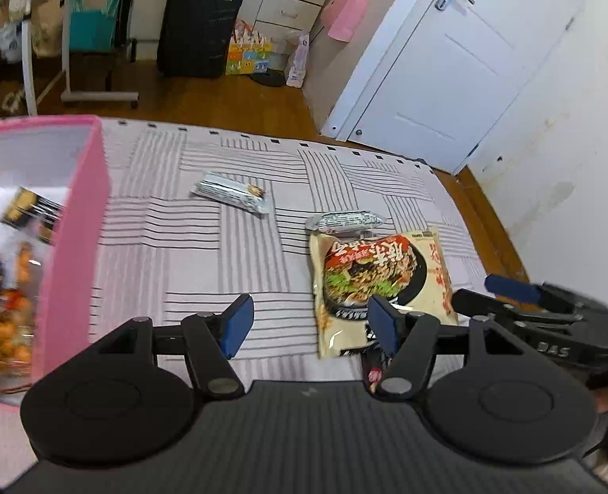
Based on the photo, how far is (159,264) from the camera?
11.50 inches

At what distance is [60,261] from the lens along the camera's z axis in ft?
0.54

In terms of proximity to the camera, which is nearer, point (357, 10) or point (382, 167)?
point (382, 167)

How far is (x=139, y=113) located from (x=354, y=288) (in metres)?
1.19

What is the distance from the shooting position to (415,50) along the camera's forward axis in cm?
99.0

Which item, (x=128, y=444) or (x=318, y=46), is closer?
(x=128, y=444)

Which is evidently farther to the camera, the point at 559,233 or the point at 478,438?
the point at 559,233

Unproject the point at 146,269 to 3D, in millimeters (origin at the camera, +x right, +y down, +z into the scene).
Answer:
(-168, 25, 283)

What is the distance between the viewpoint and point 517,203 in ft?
4.35

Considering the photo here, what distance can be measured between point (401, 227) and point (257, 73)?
1457 millimetres

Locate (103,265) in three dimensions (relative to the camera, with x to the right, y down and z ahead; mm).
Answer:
(-217, 23, 266)

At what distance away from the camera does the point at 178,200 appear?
1.132 feet

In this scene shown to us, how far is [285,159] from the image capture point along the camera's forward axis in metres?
0.47

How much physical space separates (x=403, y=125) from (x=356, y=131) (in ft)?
0.84

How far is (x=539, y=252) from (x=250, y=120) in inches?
63.31

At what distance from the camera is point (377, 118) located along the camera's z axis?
130.0cm

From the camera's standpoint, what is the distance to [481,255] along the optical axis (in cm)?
135.4

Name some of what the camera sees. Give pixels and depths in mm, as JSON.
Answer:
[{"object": "white door", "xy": [442, 78], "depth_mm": 1111}, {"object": "pink box", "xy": [73, 240], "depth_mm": 194}, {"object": "noodle packet", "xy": [379, 280], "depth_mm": 315}]
